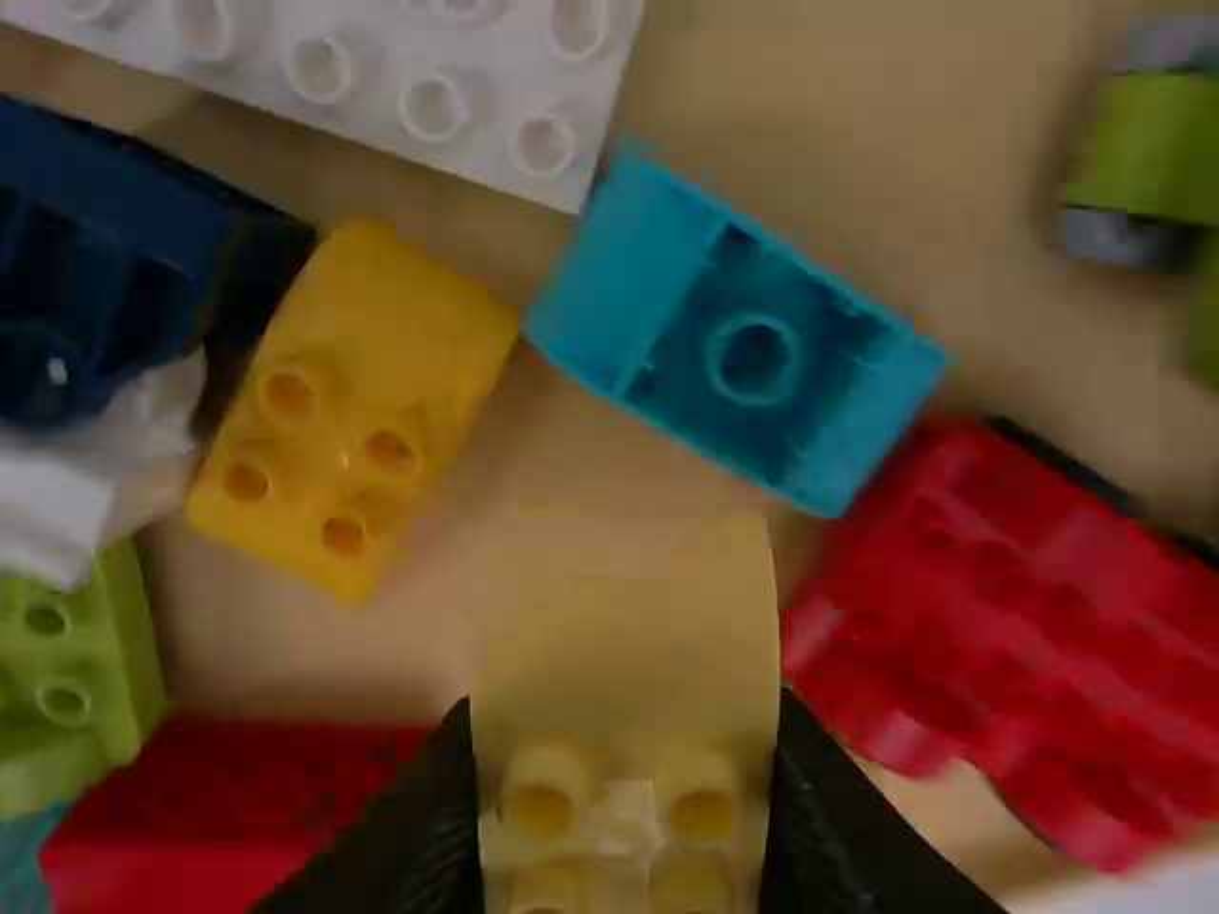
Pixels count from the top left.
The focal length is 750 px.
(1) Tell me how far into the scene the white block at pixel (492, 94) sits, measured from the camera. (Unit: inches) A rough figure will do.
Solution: 4
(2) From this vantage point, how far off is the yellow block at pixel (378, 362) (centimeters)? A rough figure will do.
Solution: 11
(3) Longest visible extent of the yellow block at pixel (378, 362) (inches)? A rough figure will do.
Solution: 2
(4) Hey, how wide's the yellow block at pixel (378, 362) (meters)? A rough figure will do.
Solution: 0.03
